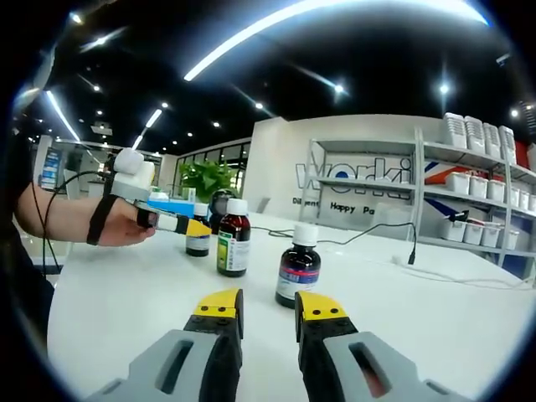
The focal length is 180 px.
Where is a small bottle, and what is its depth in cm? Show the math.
Pixel: (300, 260)
Edge pixels: (281, 263), (319, 270)
Size in the image = √((319 - 281)² + (270 - 263)²) = 39 px
Physical size ≈ 4.4 cm
Depth = focal length · physical size / size in the image = 180 · 4.4 / 39 = 20.3 cm
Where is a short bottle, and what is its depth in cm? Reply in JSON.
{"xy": [198, 246], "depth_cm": 30.3}
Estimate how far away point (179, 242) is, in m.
0.37
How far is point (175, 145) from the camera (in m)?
5.35
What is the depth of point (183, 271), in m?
0.24
